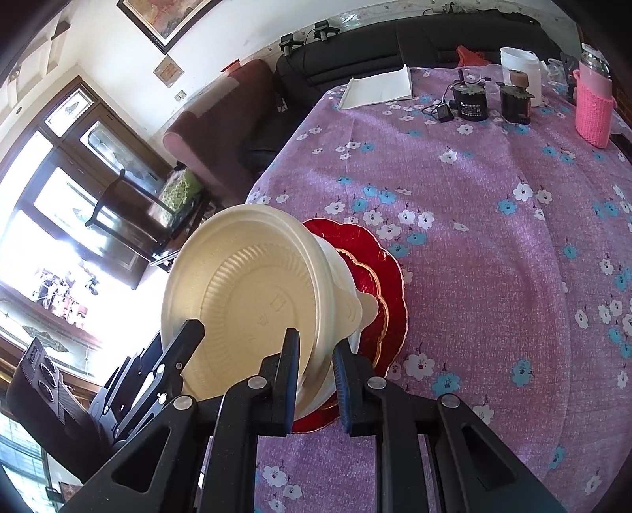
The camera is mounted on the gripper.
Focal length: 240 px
the surface at (138,318) vs the surface at (261,214) depth delta ... 73 inches
distance between the surface at (484,394) and the surface at (387,171) ... 11 inches
the surface at (322,452) depth from viewpoint ... 7 inches
the surface at (387,171) depth ... 12 inches
distance the surface at (261,214) to the surface at (322,452) ... 8 inches
